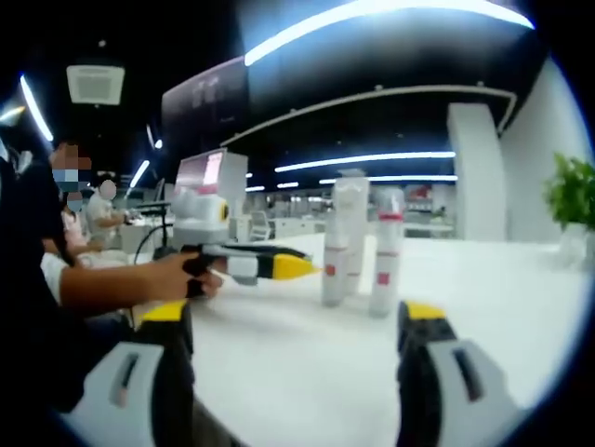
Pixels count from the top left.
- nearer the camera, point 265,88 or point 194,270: Point 194,270.
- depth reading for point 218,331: 176 millimeters.
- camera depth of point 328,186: 5355 millimeters.
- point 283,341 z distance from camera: 172 millimeters.
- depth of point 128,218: 1437 millimeters.
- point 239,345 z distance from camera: 157 millimeters.
